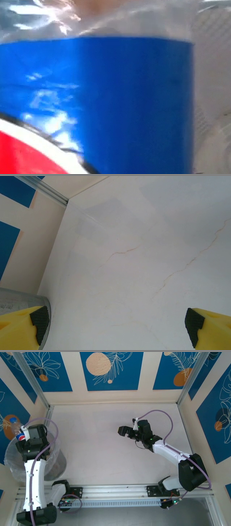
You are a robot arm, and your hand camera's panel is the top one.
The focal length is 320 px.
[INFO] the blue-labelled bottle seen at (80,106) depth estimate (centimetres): 5.5
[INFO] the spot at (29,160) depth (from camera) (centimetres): 5.5
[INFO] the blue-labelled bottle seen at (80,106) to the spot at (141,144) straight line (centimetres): 1.3
